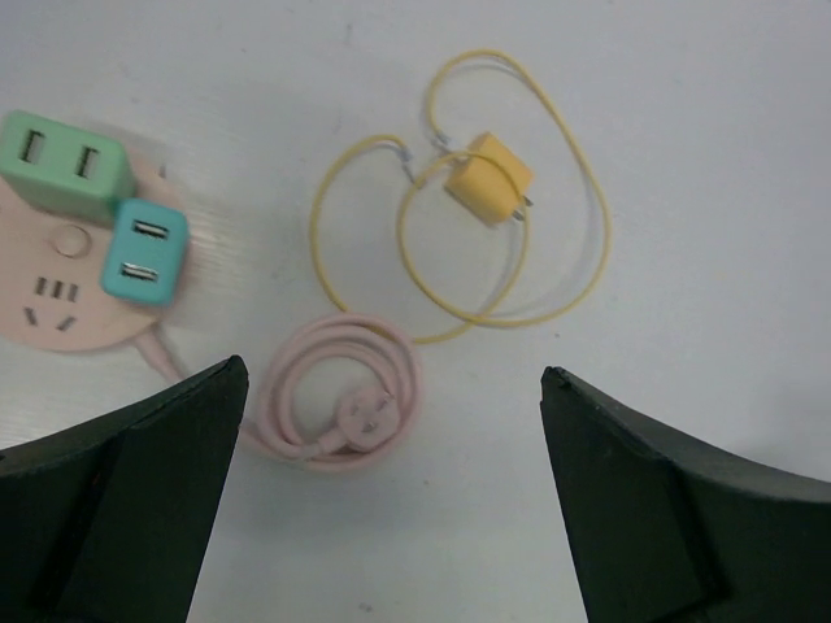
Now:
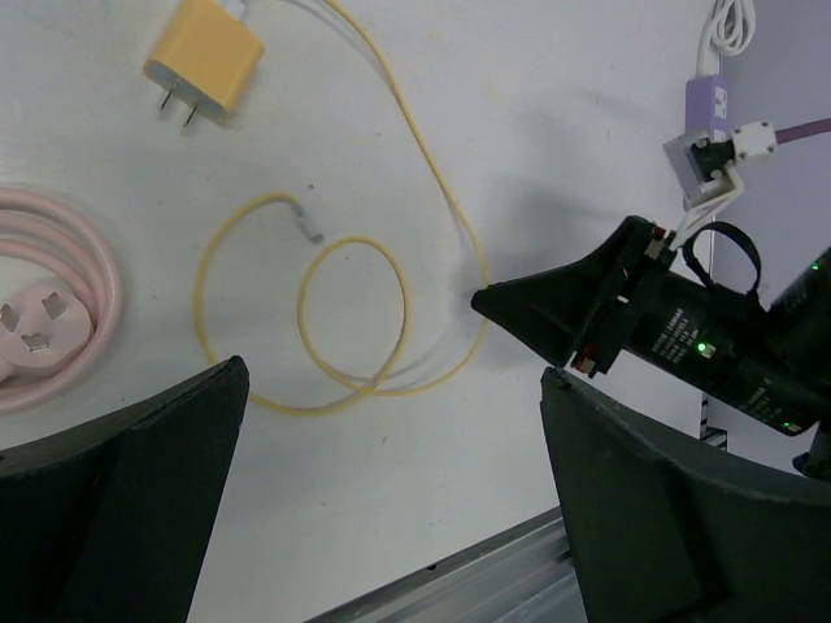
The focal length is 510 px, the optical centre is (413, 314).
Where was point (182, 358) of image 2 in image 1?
[438, 458]
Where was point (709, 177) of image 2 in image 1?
moved
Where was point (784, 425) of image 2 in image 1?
moved
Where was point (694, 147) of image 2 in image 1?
moved
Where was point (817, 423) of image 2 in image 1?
moved
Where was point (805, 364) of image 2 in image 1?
moved
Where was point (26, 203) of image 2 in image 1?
[375, 324]
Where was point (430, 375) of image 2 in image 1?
hidden
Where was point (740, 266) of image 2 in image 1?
out of view
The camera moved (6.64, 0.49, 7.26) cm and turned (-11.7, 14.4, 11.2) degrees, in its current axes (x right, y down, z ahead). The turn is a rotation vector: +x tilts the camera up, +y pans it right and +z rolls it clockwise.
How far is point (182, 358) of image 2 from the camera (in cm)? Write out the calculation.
Same point in image 1: (438, 458)
Lens distortion: small
With the camera's turn undone = (438, 458) rotated by (11.7, -14.4, -11.2) degrees = (327, 357)
Parallax in x = 327 - 182 = 145 px
Pixels from centre = 327 - 413 = -86 px
Depth = (focal length * move right - pixels from centre * move ahead) / parallax = (510 * 6.64 - (-86) * 7.26) / 145 = (3386.4 - (-624.36)) / 145 = 4010.76 / 145 = 27.7 cm
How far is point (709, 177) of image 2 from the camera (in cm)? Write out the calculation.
Same point in image 1: it moved, so can't triangulate
Estimated depth: about 27.7 cm
